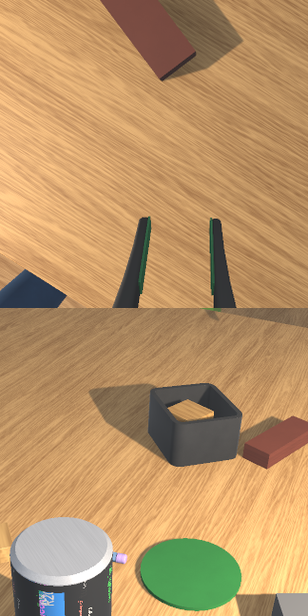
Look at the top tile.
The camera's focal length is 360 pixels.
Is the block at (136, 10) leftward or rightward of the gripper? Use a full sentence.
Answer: In the photo, the block at (136, 10) is found to the left of the gripper.
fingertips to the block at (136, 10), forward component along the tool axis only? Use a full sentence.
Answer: Along the gripper's pointing direction, the block at (136, 10) lies ahead of the fingertips by 7.5 inches.
